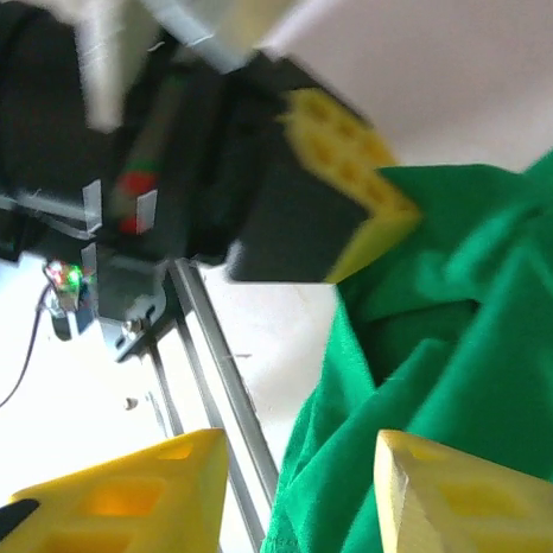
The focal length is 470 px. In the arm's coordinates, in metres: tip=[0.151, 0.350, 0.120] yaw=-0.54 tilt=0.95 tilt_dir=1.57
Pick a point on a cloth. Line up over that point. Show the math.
Cloth: pixel (509, 337)
Going straight down, the gripper lands at: (471, 442)
Gap right in the image ≈ 0.031 m
Gap up in the image ≈ 0.029 m
Image right, in the arm's axes = (cos(yaw), sin(yaw)) = (cos(-0.54), sin(-0.54)) = (0.858, -0.514)
Image up, in the arm's axes = (-sin(yaw), cos(yaw)) = (0.514, 0.858)
Move = gap right * image right + gap up * image up = 0.031 * (0.858, -0.514) + 0.029 * (0.514, 0.858) = (0.042, 0.009) m
Target = tip + move = (0.151, 0.350) + (0.042, 0.009) = (0.193, 0.359) m
Distance to move = sqrt(0.042^2 + 0.009^2) = 0.043 m
Lined up to begin with (within 0.02 m)? 0.043 >= 0.02, so no
